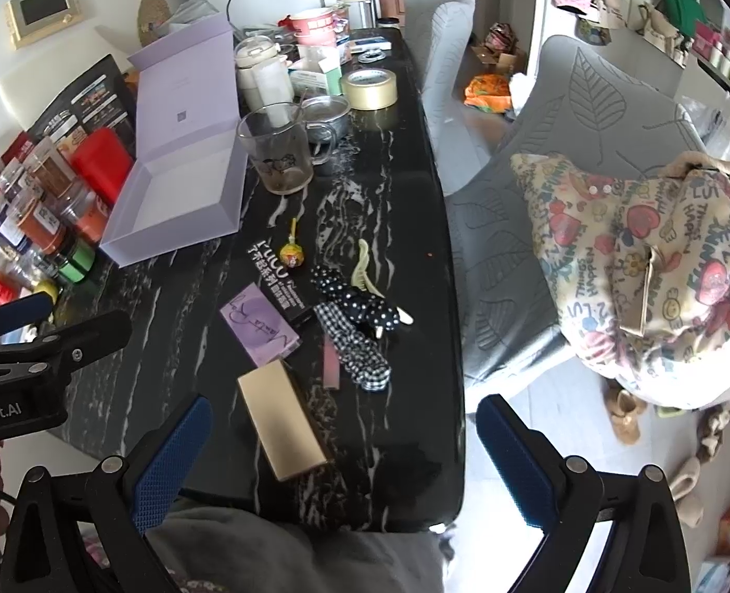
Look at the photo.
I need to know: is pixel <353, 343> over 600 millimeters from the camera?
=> No.
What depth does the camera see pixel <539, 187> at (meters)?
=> About 0.305 meters.
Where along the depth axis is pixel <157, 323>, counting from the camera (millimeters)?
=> About 346 millimeters.
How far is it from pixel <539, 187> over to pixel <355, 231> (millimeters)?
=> About 225 millimeters.
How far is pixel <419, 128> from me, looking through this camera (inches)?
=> About 18.8 inches.
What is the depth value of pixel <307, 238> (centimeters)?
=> About 38.2 centimeters.
